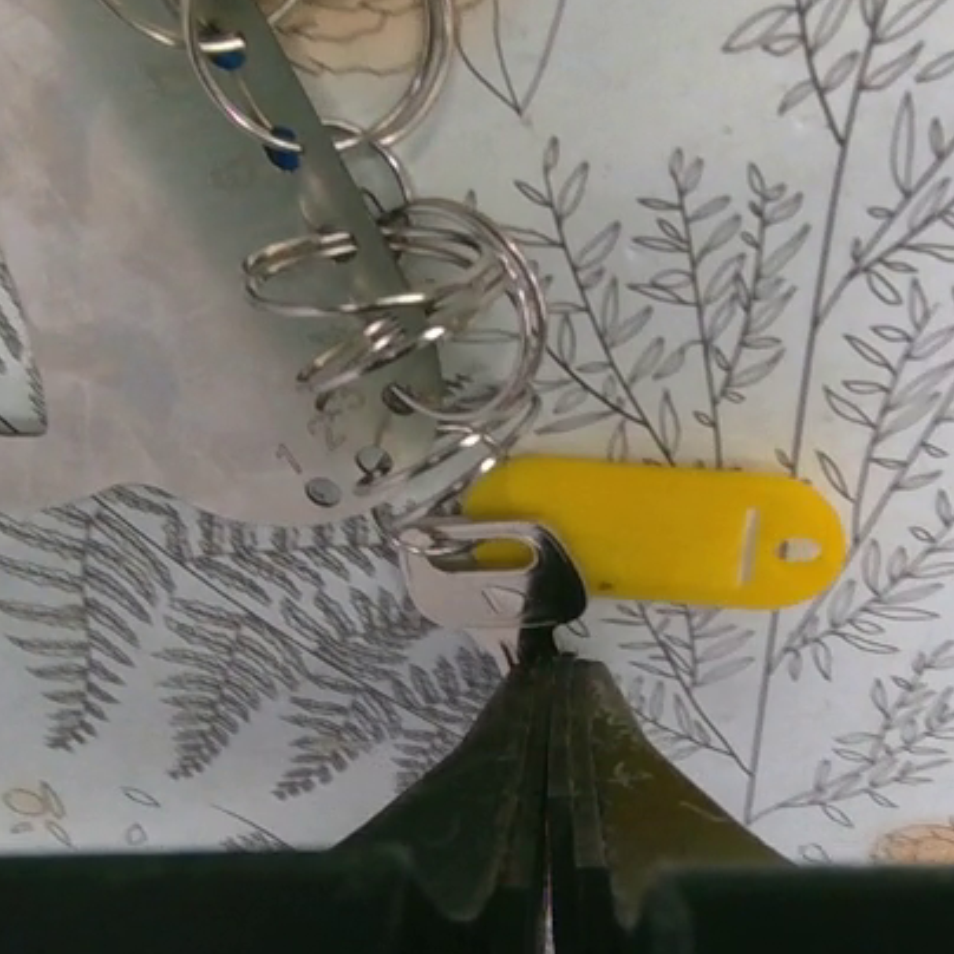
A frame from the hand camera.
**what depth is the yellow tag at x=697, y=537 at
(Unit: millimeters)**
Approximately 129 millimeters.

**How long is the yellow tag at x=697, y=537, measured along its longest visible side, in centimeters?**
Approximately 4.6 centimeters.

